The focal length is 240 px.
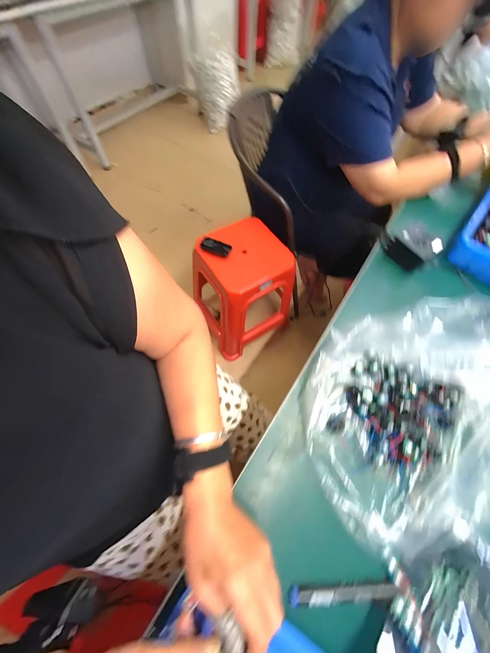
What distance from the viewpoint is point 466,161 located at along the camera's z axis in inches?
22.95

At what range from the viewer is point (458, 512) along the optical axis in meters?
0.309

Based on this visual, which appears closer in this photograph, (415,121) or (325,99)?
(325,99)

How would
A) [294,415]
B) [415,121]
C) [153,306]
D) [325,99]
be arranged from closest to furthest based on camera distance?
[153,306], [294,415], [325,99], [415,121]

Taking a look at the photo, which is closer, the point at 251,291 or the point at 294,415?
the point at 294,415

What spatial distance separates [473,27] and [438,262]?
1.739 meters

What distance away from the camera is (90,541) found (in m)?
0.314

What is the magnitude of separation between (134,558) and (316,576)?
0.324 meters

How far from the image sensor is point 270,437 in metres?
0.369

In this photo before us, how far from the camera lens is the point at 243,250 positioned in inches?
35.38

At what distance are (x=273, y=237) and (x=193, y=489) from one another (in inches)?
33.92

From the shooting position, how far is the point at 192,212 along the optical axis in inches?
71.07

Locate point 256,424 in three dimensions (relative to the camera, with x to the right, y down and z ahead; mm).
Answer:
(29, 244, 604)

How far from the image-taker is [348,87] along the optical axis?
578 mm

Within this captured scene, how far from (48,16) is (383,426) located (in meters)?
2.406

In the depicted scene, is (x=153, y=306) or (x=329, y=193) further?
(x=329, y=193)

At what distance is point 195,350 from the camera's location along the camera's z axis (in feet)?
0.991

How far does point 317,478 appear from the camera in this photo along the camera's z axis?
1.144 feet

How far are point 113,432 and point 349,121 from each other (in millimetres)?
880

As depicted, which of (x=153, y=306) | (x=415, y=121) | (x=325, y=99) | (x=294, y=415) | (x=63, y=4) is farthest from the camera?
(x=63, y=4)

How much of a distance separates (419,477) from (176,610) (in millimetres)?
339

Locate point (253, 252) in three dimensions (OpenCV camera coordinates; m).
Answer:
(0.032, -0.277, 0.901)

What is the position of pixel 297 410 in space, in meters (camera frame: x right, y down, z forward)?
(0.084, 0.133, 0.385)
